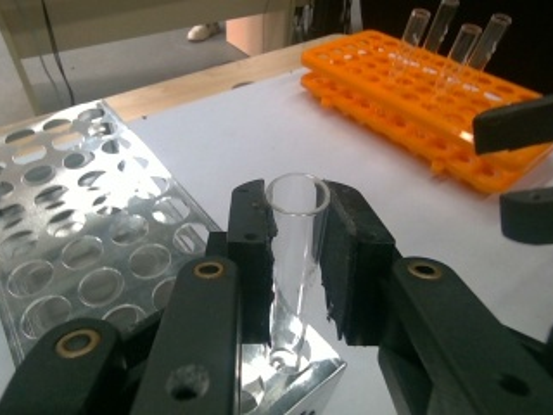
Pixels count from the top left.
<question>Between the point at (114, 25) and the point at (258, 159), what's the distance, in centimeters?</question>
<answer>about 132.0 cm</answer>
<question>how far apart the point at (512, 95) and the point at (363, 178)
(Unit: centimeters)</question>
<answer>about 16.3 cm</answer>
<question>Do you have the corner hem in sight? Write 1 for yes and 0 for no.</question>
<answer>0</answer>
